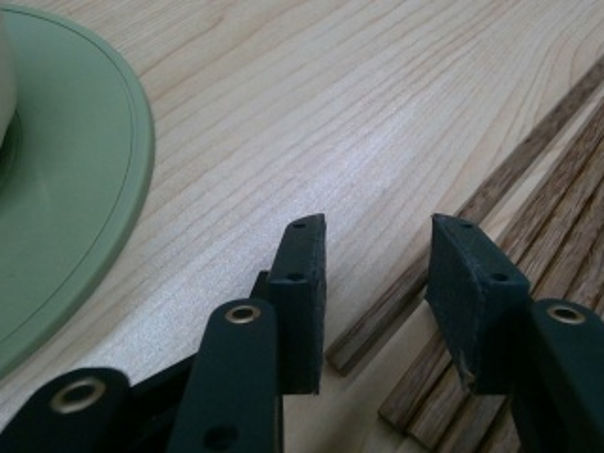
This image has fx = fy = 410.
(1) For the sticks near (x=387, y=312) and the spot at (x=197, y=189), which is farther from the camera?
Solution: the spot at (x=197, y=189)
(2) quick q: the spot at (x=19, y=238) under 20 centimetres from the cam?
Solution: yes
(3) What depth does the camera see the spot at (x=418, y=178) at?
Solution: 12.9 centimetres
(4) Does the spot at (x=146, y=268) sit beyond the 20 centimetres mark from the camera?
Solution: no
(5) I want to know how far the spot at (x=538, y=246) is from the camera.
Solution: 11.4 centimetres
